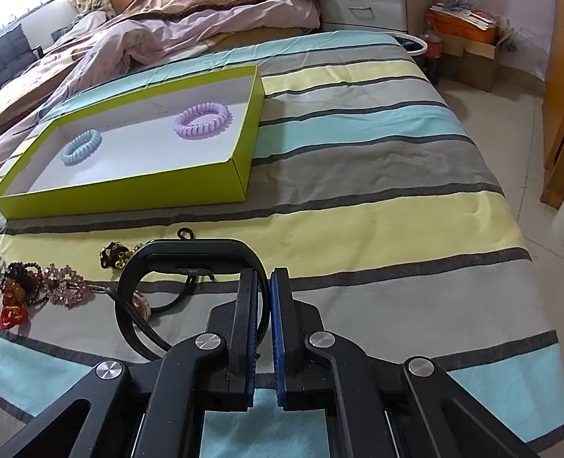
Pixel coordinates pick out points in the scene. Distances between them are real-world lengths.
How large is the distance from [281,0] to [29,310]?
1.23 metres

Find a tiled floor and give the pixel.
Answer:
(536, 172)

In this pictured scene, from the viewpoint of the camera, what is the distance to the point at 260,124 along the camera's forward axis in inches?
10.38

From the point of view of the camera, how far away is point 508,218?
16.0 cm

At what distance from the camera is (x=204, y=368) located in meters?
0.07

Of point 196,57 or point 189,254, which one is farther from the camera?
point 196,57

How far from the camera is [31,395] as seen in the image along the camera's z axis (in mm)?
129

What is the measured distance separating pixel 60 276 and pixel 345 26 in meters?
1.33

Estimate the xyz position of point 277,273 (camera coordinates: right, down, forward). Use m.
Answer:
(-0.002, 0.017, 0.119)

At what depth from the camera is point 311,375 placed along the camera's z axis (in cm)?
7.4

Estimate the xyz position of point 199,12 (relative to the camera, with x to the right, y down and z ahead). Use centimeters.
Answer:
(-27.9, -75.2, 89.5)

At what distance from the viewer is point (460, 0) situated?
0.98m

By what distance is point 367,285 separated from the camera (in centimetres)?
15.4

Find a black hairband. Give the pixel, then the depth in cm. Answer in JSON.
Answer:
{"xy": [191, 252], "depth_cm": 12.3}

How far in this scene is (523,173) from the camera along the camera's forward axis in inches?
31.82

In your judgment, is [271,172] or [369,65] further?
[369,65]

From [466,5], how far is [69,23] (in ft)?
10.01

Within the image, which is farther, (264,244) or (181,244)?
(264,244)

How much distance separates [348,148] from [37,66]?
2068 mm
